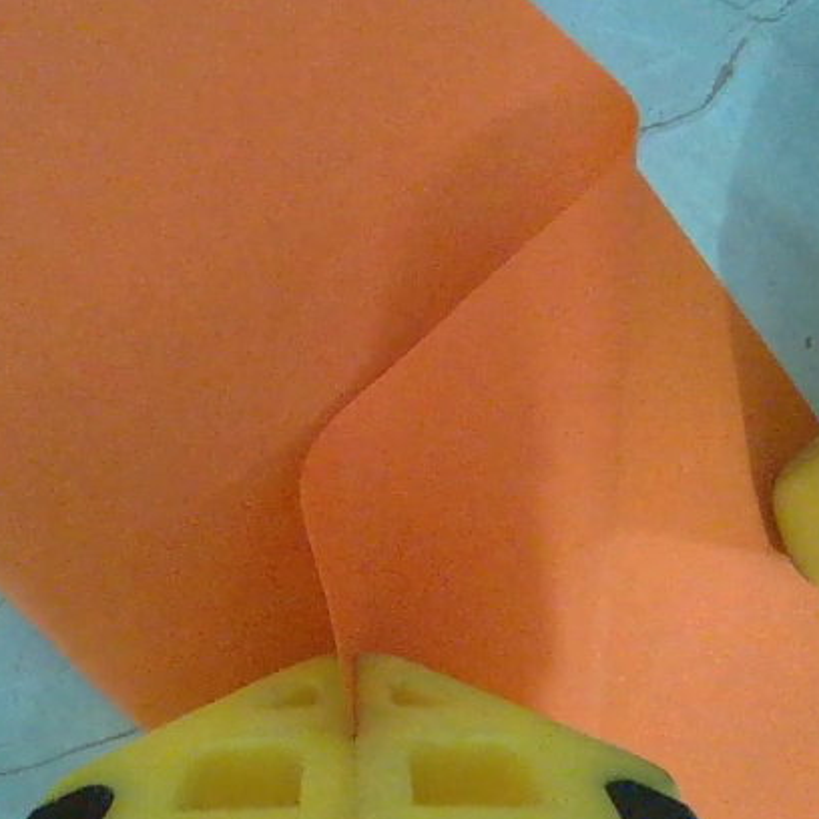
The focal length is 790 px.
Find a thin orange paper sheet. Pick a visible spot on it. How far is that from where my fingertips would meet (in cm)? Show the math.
Where the fingertips would meet: at (354, 700), depth ~ 9.3 cm
Thin orange paper sheet: at (93, 199), depth ~ 8.7 cm
Ahead = object depth - fingertip depth = 8.7 - 9.3 = -0.6 cm
Right of the fingertips ~ -2.9 cm
Down from the fingertips ~ -5.8 cm
Straight-line distance = sqrt(ahead**2 + right**2 + down**2) = sqrt((-0.6)**2 + (-2.9)**2 + (-5.8)**2) = 6.5 cm
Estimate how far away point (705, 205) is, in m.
0.111
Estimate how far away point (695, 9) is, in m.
0.110
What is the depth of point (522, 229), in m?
0.102
